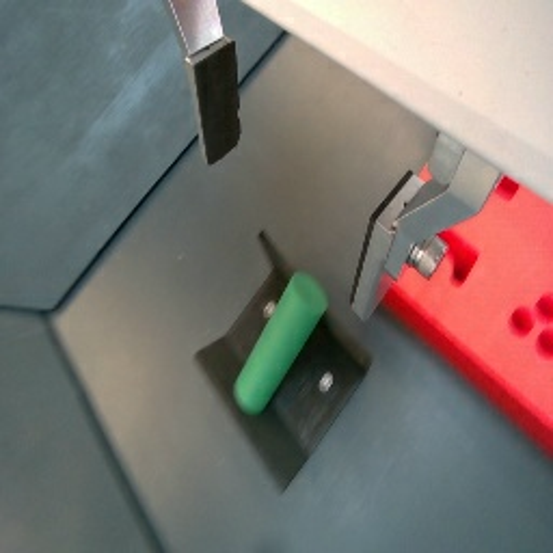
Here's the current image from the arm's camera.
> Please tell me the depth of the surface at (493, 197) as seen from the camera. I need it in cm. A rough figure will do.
The camera is 28 centimeters from the surface at (493, 197).
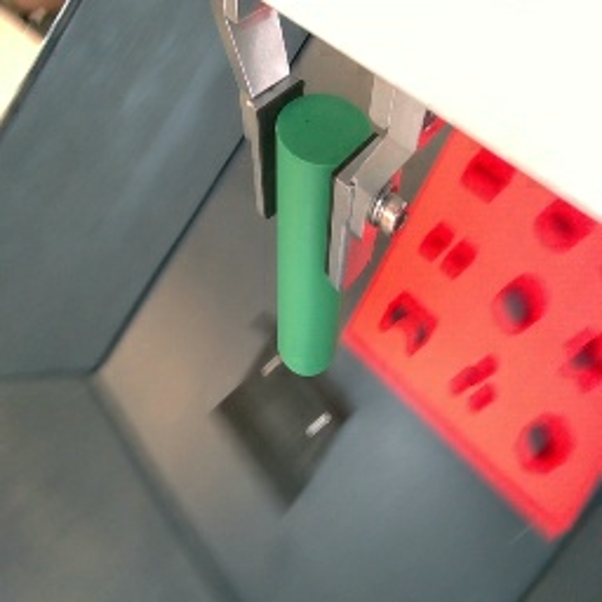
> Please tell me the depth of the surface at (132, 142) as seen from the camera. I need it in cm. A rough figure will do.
The camera is 45 centimeters from the surface at (132, 142).
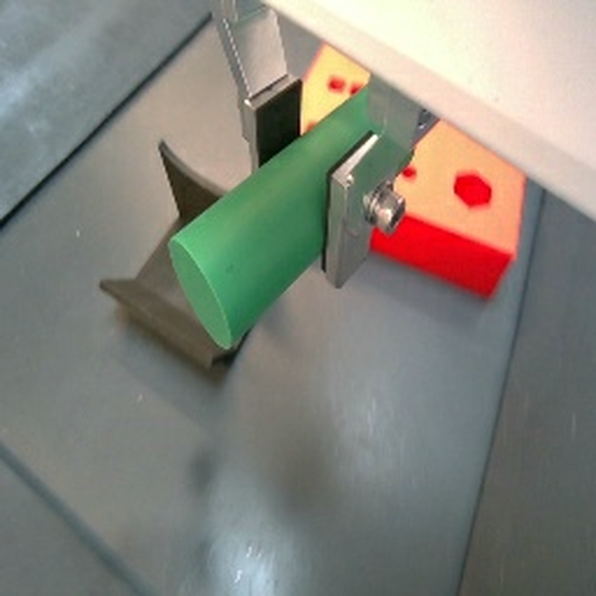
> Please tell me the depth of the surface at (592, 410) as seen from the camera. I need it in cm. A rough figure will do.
The camera is 23 centimeters from the surface at (592, 410).
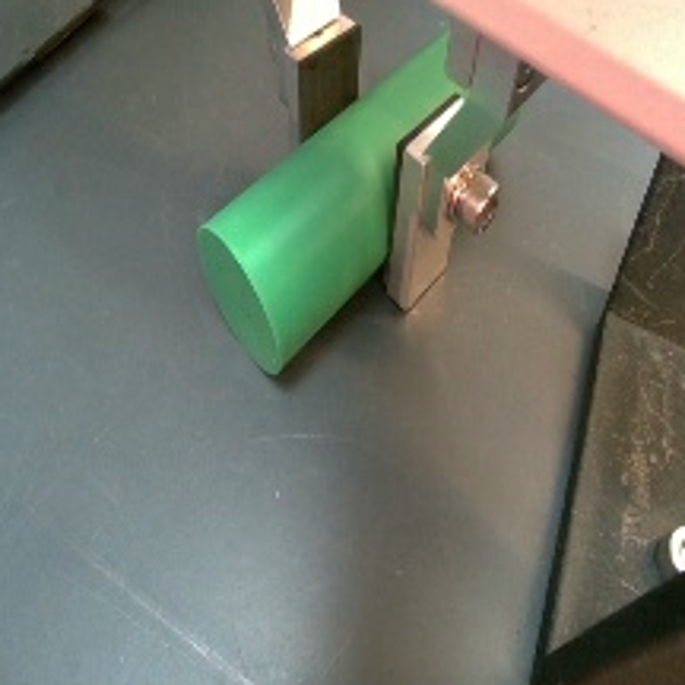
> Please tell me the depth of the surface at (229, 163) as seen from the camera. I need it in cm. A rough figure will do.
The camera is 17 centimeters from the surface at (229, 163).
